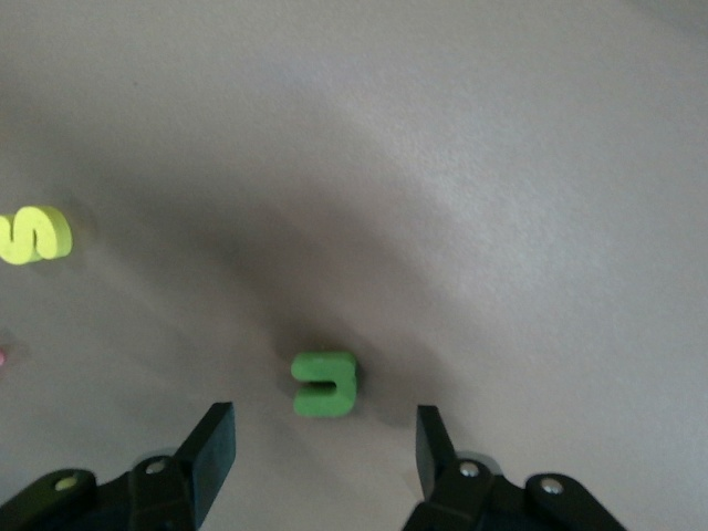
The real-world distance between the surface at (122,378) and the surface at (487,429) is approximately 0.149 meters.
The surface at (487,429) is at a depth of 0.171 meters.
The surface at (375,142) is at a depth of 0.156 meters.
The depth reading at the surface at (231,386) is 0.172 meters.
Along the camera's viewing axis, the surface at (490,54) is 0.150 meters out.
